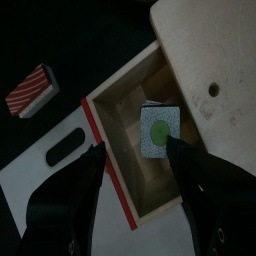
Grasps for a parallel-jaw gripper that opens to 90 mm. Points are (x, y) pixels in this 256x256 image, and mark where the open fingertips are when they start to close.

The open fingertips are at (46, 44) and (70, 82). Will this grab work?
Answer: No

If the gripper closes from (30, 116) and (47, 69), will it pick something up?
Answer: No

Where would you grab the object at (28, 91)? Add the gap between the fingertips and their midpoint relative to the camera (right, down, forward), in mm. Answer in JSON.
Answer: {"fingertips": [[27, 73], [50, 113]], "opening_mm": 69, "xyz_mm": [-155, -46, 266]}

